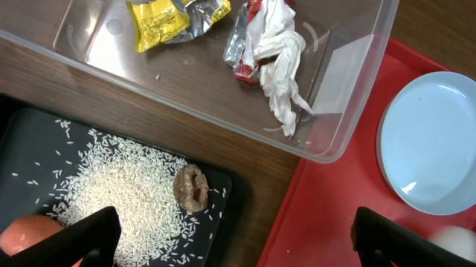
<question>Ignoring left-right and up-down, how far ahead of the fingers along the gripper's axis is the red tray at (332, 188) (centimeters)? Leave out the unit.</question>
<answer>17.5</answer>
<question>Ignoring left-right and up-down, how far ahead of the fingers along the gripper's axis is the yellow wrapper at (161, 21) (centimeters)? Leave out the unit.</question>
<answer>20.7</answer>
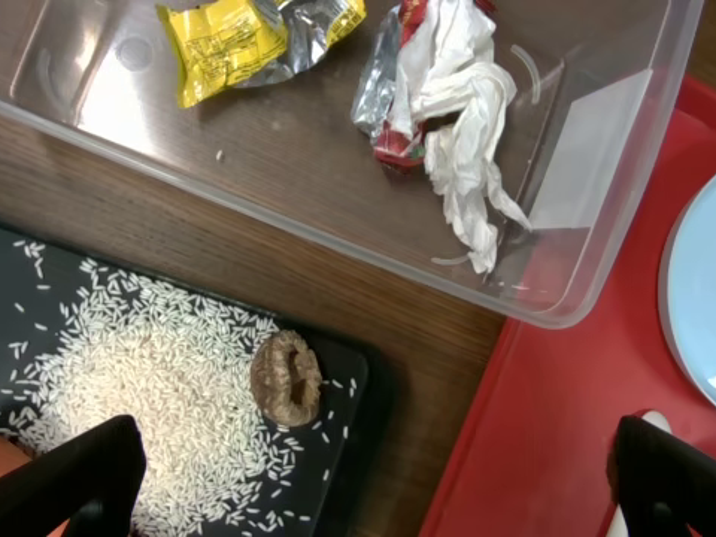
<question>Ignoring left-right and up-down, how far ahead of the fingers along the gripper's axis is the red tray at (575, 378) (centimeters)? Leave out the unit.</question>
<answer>17.5</answer>
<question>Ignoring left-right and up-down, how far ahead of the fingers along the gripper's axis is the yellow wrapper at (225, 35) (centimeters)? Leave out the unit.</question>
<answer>20.8</answer>
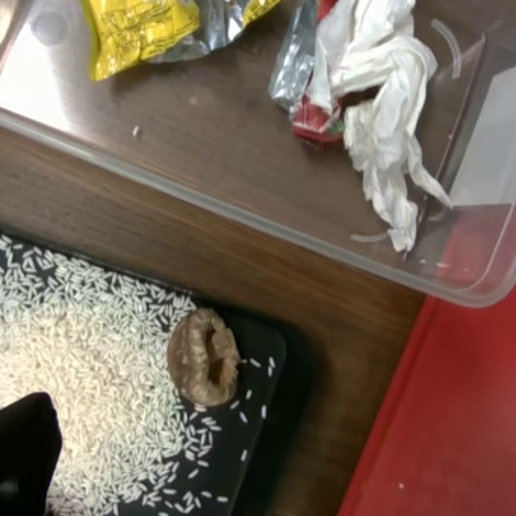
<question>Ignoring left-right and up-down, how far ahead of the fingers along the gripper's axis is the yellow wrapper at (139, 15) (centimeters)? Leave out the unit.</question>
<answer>20.7</answer>
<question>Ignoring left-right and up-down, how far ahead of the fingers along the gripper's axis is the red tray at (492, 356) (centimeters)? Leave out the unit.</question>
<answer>17.5</answer>
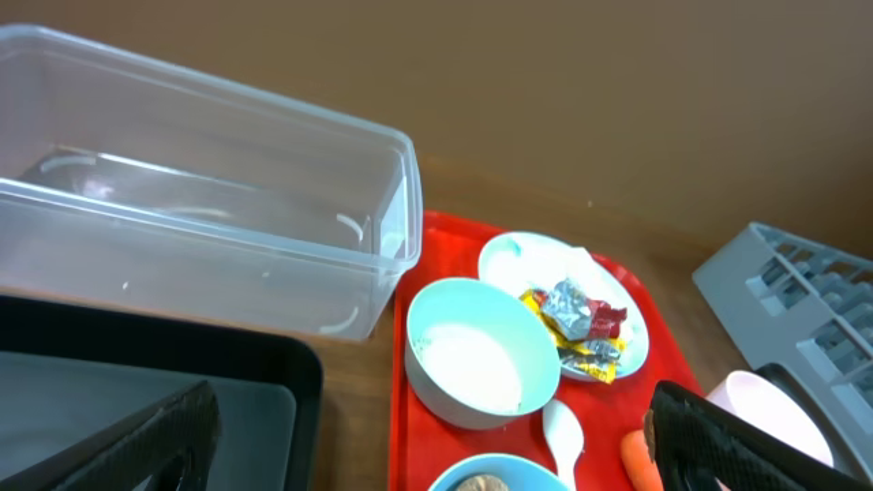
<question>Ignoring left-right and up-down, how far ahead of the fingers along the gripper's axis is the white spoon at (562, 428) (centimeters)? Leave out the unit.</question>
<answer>16.7</answer>
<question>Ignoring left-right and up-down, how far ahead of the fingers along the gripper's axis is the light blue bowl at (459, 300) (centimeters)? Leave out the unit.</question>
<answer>23.9</answer>
